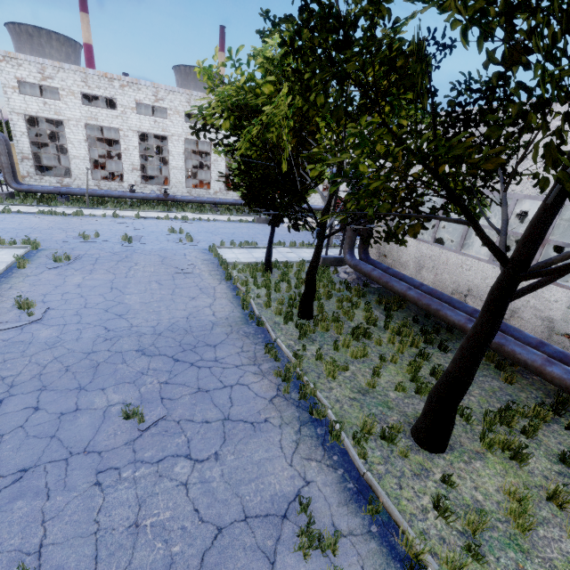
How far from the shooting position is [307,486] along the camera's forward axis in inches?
196

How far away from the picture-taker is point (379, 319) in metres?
11.3

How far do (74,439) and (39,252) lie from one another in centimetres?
1246

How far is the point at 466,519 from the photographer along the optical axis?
4781 millimetres

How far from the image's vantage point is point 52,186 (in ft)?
83.4

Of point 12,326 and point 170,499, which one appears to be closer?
point 170,499

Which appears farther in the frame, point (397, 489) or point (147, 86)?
point (147, 86)

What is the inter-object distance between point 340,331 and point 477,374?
13.9 ft

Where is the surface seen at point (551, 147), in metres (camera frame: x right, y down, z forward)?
(2.77, -1.43, 2.96)

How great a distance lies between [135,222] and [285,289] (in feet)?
51.0

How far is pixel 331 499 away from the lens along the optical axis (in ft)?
15.9

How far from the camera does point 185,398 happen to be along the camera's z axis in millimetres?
6492

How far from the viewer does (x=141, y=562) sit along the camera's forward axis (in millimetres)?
3818

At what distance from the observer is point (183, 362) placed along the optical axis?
7605mm

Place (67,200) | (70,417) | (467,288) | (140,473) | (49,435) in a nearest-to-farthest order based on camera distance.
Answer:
(140,473)
(49,435)
(70,417)
(467,288)
(67,200)

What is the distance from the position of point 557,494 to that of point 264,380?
6007 mm

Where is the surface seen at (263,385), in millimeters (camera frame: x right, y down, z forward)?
(-549, 2521, 7172)

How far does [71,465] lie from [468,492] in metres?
7.06

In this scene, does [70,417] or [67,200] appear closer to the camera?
[70,417]

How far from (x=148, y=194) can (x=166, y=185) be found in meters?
4.87

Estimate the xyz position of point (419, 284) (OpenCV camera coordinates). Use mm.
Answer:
(5674, -19, 11984)

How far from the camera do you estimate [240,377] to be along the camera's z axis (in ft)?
24.1

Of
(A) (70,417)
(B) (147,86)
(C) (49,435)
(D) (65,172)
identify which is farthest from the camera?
(D) (65,172)
